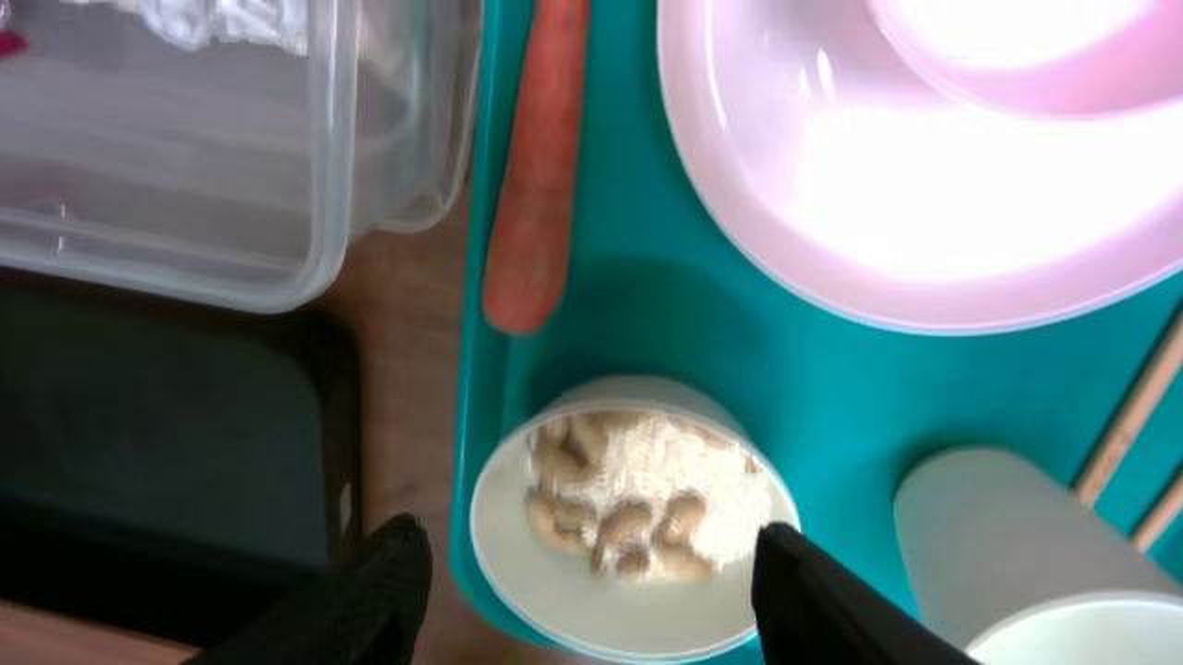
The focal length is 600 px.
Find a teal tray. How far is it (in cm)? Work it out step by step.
Pixel: (812, 386)
Edges: (463, 313), (1144, 363)
Apparent size = √((1144 - 463)² + (363 - 313)²) = 683 px
Real size ≈ 24.5 cm
Depth = focal length × real size / apparent size = 600 × 24.5 / 683 = 21.5 cm
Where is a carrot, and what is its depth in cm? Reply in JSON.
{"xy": [527, 167], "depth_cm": 19.2}
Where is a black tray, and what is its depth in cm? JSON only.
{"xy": [150, 460], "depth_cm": 30.2}
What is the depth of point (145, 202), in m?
0.24
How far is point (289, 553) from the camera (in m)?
0.32
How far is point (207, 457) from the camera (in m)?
0.29
